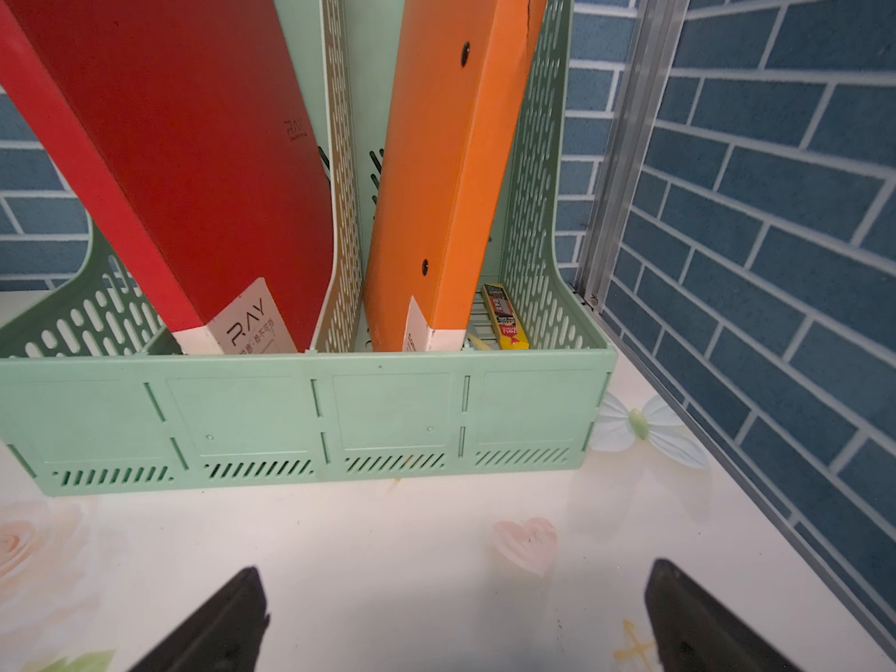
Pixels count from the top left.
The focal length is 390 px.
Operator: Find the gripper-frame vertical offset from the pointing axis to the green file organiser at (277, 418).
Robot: 0.035 m down.
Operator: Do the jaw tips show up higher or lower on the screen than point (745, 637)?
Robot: Higher.
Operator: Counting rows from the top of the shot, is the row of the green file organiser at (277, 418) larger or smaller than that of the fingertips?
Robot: Smaller.
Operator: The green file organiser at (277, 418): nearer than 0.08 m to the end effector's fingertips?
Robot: No.
